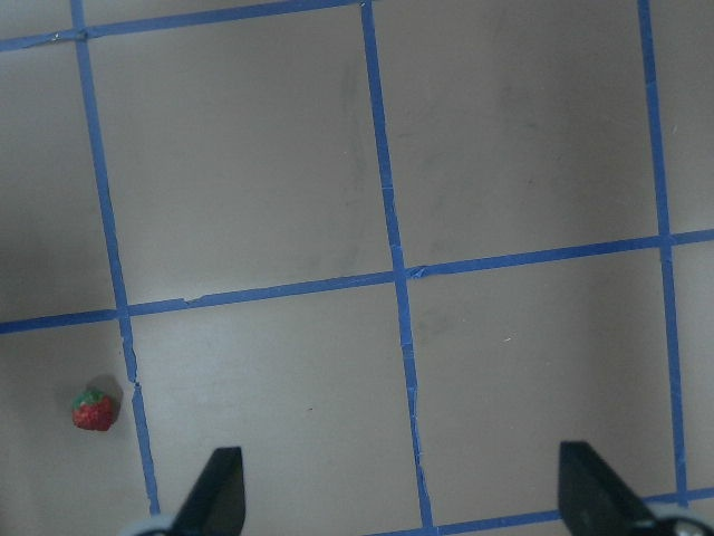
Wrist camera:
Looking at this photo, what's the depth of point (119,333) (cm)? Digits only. 45.1
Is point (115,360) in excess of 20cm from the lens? yep
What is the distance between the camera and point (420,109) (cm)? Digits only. 44.3
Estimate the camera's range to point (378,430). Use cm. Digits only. 46.1
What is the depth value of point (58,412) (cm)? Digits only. 45.4
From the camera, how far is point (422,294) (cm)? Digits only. 45.4
